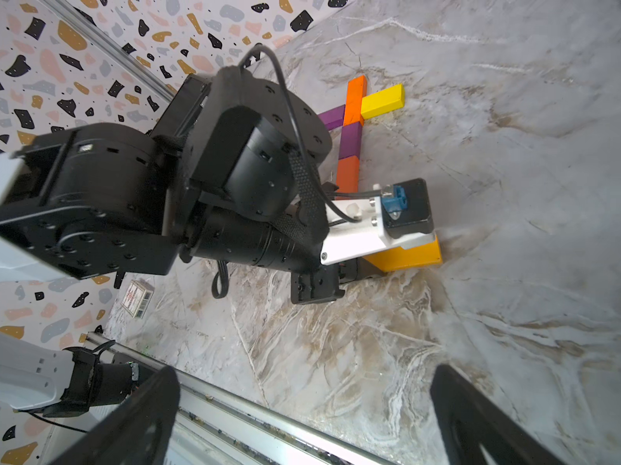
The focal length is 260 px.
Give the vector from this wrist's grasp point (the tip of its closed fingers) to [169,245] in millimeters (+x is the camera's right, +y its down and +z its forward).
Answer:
(-83, -43, 59)

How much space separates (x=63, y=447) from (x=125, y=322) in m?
0.268

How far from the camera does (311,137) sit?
0.144m

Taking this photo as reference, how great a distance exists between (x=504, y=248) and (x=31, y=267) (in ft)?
1.178

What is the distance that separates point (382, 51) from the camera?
43.8 centimetres

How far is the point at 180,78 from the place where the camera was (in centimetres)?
84.1

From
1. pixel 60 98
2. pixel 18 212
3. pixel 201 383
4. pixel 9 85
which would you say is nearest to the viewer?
pixel 18 212

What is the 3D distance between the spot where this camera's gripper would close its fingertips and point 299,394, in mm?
250

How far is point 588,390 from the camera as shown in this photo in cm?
19.3

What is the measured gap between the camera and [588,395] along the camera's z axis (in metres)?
0.192

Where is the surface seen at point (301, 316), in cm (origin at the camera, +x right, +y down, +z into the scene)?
(-1.2, 10.3, 34.5)

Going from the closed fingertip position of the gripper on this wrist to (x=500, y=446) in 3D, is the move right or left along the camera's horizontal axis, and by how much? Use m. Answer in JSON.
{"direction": "right", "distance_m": 0.048}

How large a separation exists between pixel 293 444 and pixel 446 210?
0.298 m

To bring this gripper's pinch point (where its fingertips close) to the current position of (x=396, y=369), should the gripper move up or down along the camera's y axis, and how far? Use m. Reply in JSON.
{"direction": "down", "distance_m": 0.077}

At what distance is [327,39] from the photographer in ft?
1.785

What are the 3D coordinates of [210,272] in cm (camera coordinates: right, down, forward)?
(-18.8, 7.0, 48.7)

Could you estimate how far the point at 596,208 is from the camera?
0.225 meters

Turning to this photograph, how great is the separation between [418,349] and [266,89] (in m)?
0.252

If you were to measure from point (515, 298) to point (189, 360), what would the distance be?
457 millimetres

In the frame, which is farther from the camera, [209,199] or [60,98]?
[60,98]

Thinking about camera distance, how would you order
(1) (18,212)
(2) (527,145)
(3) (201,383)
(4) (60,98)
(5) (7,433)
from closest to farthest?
(1) (18,212) → (2) (527,145) → (3) (201,383) → (5) (7,433) → (4) (60,98)

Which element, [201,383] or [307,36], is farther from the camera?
[307,36]

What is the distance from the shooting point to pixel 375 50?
45.0 centimetres

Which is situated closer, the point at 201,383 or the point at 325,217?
the point at 325,217

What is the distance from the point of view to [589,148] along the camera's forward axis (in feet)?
0.792

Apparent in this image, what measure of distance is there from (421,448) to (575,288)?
17.9 cm

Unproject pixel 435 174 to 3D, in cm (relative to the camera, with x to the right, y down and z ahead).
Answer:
(14.8, -6.5, 31.2)
